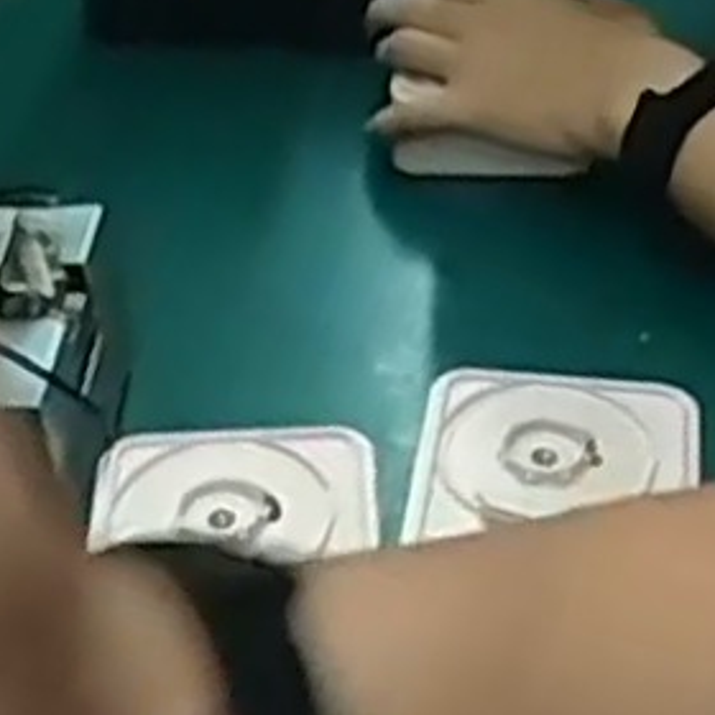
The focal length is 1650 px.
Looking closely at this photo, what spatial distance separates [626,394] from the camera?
1.953 feet

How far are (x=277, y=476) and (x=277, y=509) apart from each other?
1.4cm

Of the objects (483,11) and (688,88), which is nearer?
(688,88)

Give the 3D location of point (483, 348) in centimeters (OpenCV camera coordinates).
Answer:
(5.7, -0.4, 74.7)

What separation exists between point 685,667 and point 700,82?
0.430 metres

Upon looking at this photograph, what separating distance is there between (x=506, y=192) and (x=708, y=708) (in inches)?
19.52

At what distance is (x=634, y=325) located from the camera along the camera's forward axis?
0.689 meters

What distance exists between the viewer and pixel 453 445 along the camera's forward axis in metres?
0.582

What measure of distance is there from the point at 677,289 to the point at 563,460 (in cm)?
13.4

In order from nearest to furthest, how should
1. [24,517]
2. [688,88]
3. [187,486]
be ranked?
1. [24,517]
2. [187,486]
3. [688,88]

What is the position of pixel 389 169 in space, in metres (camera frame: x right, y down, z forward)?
(0.016, -0.092, 0.802)

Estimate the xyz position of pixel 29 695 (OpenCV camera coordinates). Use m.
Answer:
(-0.037, 0.038, 0.191)

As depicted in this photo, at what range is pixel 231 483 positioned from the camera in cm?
56.6

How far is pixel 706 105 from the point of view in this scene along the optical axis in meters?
0.677

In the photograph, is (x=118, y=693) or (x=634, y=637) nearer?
(x=118, y=693)

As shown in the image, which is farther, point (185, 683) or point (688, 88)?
point (688, 88)

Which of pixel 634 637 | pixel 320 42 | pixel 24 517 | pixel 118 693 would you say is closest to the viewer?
pixel 24 517

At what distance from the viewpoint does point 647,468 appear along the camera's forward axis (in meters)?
0.571

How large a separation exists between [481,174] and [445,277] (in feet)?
0.197

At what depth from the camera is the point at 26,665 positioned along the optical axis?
0.189 meters

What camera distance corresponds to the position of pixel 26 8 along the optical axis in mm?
1016

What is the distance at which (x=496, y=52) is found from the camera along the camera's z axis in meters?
0.733

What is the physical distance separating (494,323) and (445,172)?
0.289ft
